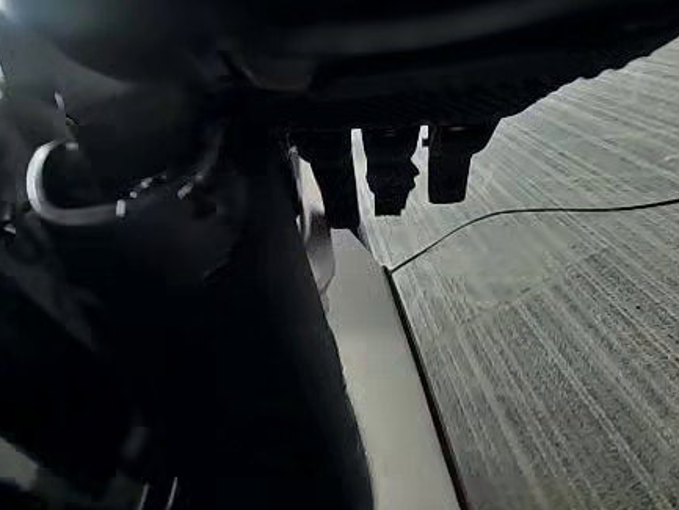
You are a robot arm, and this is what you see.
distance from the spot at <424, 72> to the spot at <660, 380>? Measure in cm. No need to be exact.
11 centimetres
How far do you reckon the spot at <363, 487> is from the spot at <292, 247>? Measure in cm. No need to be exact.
4 centimetres
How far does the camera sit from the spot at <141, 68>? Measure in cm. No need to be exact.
4 centimetres
